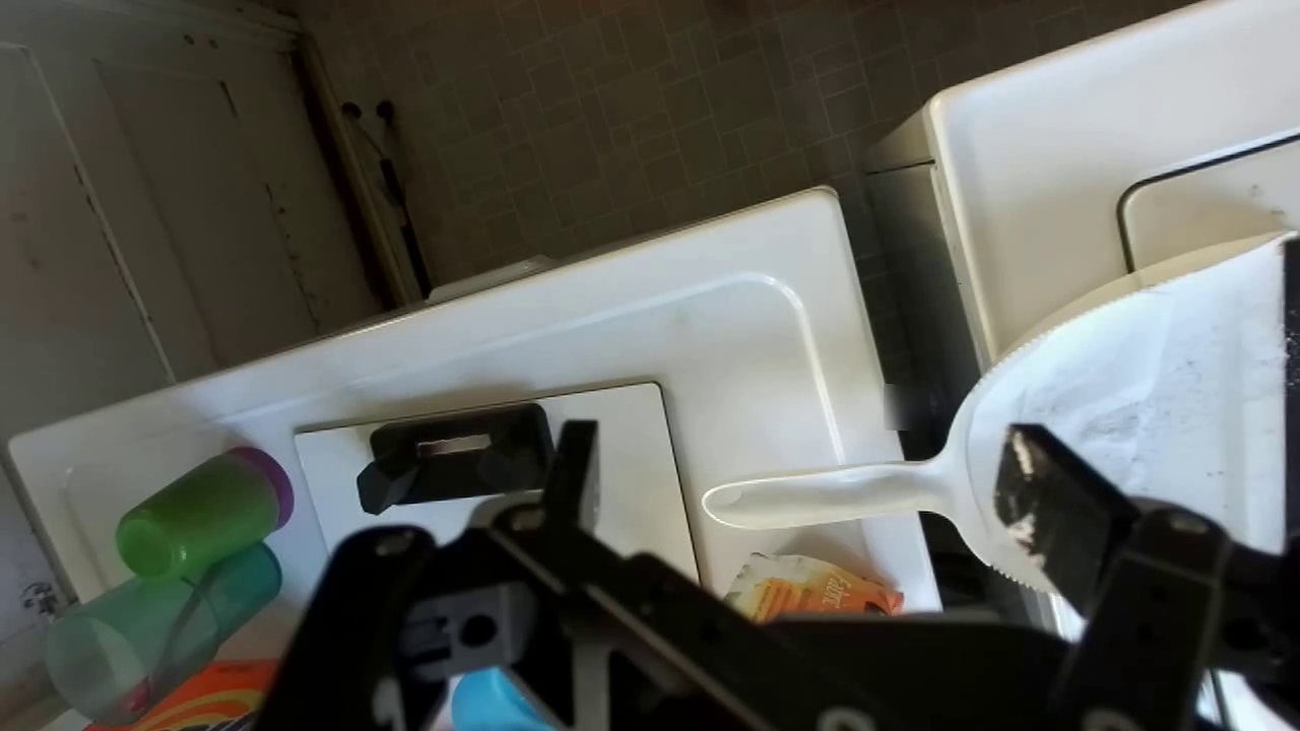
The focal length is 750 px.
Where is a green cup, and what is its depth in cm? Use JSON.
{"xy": [204, 514], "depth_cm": 54.7}
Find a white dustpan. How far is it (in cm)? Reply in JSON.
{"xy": [1147, 407], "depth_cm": 43.9}
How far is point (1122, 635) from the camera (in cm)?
8.4
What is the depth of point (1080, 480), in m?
0.131
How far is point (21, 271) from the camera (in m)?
0.948
